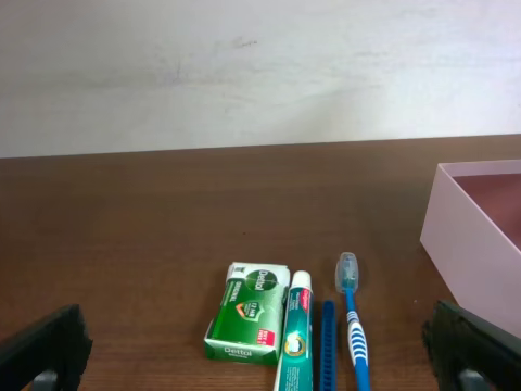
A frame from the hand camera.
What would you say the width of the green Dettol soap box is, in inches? 2.0
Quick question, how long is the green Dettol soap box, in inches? 3.3
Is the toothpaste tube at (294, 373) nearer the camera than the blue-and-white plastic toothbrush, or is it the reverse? toothpaste tube
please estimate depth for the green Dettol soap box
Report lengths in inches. 10.4
